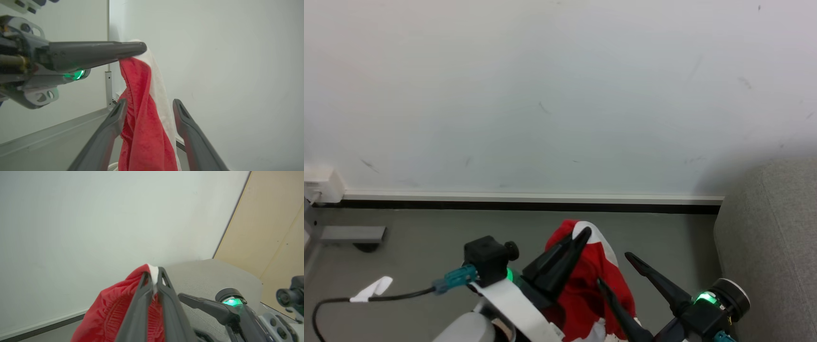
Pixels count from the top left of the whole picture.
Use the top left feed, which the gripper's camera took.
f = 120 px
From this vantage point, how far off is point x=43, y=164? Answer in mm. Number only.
476
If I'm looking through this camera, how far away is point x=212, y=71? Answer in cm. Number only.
51.7
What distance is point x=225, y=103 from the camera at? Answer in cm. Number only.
51.0
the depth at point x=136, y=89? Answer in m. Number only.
0.105
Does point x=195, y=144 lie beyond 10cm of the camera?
no
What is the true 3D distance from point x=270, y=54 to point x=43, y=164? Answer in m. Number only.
0.995
